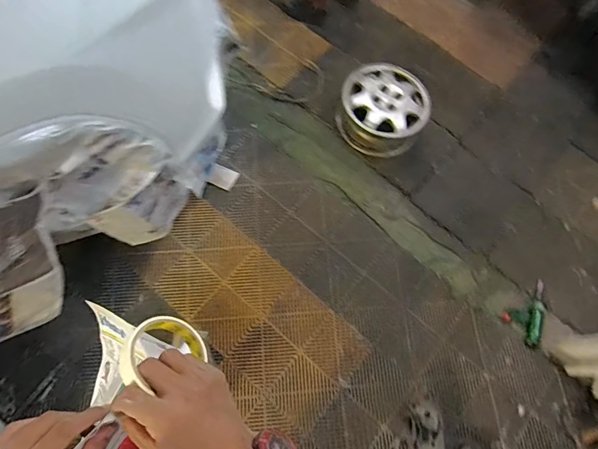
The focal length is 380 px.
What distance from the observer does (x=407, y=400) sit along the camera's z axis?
1358 mm

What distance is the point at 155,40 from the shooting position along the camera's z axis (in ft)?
2.77

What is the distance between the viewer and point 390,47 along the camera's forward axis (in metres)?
2.09

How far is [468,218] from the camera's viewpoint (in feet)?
5.31

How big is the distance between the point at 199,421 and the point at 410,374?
1.23m

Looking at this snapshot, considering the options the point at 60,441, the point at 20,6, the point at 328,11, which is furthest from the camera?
the point at 328,11

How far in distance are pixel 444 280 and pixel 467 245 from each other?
0.788 ft

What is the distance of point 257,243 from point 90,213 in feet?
2.27

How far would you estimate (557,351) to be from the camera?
1428 mm

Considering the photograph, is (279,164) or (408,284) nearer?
(408,284)

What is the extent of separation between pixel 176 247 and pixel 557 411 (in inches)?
62.02

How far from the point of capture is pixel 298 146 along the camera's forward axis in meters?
1.79

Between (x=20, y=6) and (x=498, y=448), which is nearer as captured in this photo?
(x=20, y=6)

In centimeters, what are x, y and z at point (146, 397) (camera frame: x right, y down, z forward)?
(-14.0, 15.9, 34.6)

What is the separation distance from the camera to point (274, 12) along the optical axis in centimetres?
191.6

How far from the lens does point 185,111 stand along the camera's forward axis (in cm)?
107.2

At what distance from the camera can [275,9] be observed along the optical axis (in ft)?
6.28

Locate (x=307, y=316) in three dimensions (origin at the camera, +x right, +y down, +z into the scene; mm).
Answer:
(33, 355, 1454)

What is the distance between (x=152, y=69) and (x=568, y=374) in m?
1.71

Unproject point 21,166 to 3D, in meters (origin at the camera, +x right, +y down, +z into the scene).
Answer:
(-0.519, -0.108, 0.703)

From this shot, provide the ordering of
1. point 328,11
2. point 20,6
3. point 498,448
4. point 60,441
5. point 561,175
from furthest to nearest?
point 328,11 → point 561,175 → point 498,448 → point 20,6 → point 60,441

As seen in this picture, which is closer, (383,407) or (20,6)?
(20,6)

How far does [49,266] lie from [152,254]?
19.80 inches
